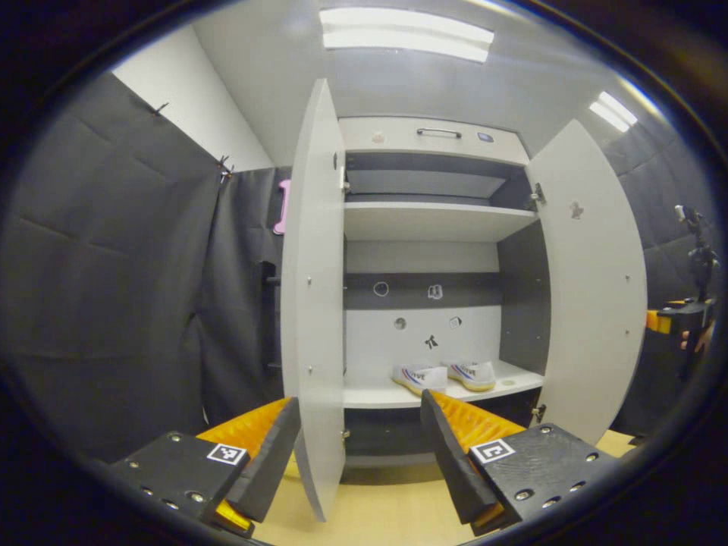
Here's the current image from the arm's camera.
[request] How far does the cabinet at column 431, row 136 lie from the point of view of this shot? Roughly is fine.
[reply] Around 533 mm
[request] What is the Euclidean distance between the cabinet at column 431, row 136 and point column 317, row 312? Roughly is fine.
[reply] Around 581 mm
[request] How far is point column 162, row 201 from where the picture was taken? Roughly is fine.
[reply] Around 722 mm
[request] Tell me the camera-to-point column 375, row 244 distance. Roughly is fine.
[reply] Around 800 mm
